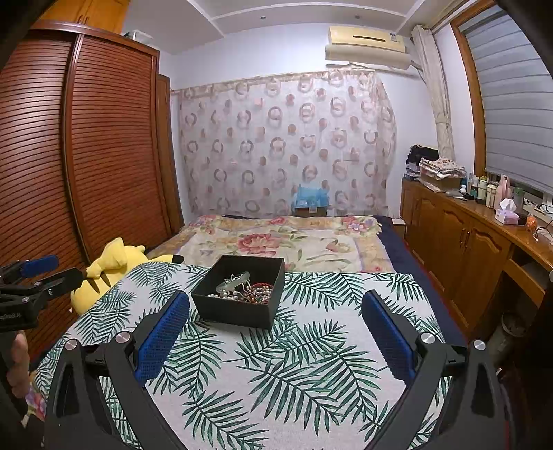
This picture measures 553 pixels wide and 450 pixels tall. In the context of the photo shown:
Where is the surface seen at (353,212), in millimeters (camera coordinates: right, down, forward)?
(819, -222, 2128)

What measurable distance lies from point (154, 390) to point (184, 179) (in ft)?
8.061

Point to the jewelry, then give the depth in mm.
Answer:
[245,289], 381 mm

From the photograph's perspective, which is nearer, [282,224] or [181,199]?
[282,224]

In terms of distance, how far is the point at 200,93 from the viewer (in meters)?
1.894

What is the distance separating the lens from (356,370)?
0.725ft

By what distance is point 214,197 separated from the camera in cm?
233.5

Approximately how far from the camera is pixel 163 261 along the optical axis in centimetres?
81.1

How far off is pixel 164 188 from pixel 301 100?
153.2 cm

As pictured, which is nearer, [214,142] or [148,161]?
[148,161]

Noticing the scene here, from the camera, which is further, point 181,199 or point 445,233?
point 181,199

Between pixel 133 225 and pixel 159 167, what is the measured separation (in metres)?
0.470

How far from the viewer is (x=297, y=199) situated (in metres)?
2.178

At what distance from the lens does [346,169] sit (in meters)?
2.008

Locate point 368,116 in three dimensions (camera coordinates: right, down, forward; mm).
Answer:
(935, -1171, 1746)

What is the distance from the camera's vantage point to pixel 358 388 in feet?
0.637

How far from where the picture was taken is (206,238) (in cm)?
134.6

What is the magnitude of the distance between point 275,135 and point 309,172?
51.1 cm
